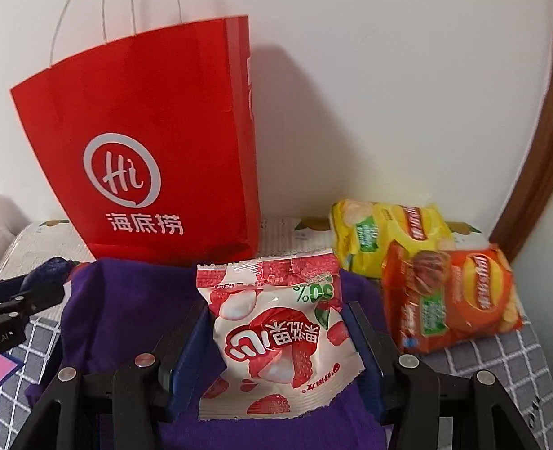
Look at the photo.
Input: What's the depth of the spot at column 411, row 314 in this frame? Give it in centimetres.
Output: 23.3 centimetres.
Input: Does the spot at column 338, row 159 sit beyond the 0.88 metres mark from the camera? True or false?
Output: False.
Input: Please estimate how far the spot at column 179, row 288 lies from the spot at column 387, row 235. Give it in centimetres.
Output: 24.1 centimetres.
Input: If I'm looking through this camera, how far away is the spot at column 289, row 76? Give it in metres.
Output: 0.283 metres.
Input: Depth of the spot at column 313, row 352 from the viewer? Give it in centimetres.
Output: 9.6 centimetres.
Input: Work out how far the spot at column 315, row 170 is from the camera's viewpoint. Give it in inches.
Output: 14.4 inches.
